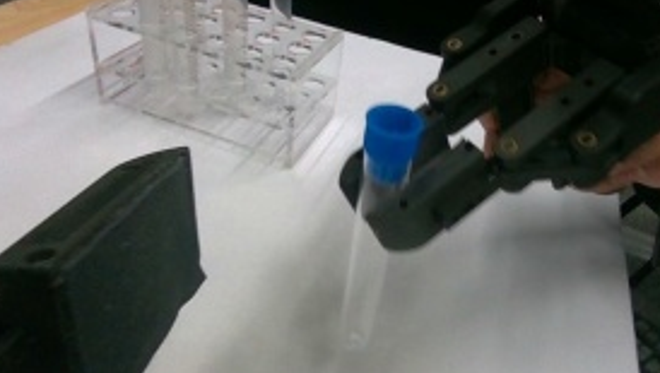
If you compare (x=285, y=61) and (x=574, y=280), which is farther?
(x=285, y=61)

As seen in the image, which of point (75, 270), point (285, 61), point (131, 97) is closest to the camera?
point (75, 270)

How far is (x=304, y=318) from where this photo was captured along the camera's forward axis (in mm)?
271

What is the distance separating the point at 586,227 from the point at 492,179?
22.6cm

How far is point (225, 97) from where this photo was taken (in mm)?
352

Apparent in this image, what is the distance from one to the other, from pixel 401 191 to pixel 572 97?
0.061 metres

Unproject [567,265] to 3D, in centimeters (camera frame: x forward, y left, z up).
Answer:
(31.7, -14.8, -5.0)

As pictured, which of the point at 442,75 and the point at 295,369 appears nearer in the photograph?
the point at 442,75

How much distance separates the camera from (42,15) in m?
0.531

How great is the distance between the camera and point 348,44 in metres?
0.521

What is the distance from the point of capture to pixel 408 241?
16.4 centimetres

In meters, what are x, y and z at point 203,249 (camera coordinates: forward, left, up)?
(0.305, 0.070, -0.035)

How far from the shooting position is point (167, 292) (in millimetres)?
86

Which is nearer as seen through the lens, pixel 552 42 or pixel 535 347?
pixel 552 42

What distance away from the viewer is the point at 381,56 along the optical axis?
1.665 feet

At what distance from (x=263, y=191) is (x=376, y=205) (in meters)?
0.193

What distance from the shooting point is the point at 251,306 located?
27.4 cm

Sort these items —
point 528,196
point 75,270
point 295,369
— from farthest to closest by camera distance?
point 528,196
point 295,369
point 75,270

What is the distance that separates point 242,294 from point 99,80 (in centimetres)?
20.2

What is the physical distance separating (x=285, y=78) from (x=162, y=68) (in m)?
0.096

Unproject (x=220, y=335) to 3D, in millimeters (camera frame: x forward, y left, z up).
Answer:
(260, 52, -71)

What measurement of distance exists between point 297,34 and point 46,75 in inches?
7.91

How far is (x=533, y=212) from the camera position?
0.352 m
